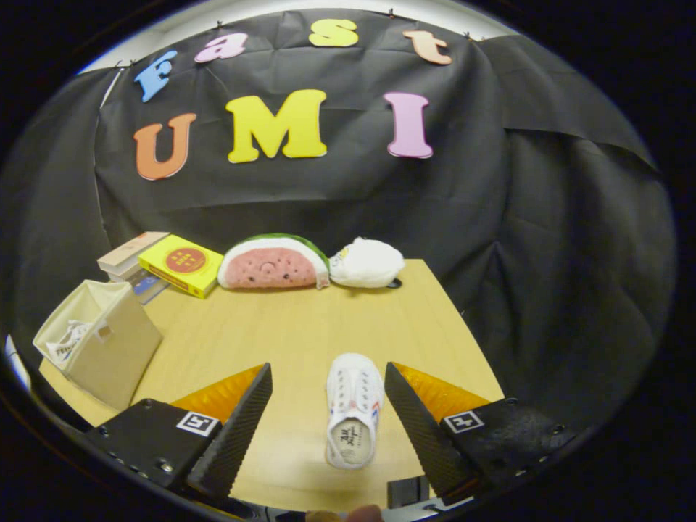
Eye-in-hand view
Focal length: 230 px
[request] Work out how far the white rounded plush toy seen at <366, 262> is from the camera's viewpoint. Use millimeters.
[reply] 558 mm
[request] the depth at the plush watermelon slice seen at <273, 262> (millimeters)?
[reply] 556 mm
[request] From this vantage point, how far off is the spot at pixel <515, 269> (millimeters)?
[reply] 722 mm
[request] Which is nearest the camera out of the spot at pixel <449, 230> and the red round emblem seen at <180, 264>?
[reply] the red round emblem seen at <180, 264>
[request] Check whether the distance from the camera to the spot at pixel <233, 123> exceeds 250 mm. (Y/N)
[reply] Y
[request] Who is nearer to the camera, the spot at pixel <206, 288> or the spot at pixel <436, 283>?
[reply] the spot at pixel <206, 288>
